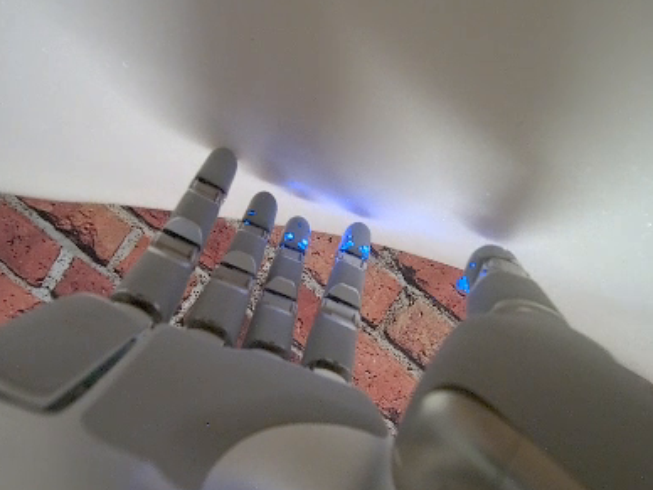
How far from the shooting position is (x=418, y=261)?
0.456m

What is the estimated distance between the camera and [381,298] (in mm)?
454

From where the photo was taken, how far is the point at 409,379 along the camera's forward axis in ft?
1.504

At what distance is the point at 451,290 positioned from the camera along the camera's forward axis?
0.460 m

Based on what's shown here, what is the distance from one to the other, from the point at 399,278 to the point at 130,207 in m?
0.330

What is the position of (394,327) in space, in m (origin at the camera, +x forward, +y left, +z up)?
(0.456, -0.081, -0.093)

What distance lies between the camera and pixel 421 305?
1.501ft

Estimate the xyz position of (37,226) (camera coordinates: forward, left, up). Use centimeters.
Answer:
(41.9, 34.3, 2.0)

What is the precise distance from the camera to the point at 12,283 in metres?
0.417

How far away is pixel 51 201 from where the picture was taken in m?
0.418

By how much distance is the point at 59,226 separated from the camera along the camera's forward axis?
1.379 feet

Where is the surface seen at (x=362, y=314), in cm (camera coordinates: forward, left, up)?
(45.3, -4.2, -7.8)

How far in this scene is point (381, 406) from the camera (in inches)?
18.00
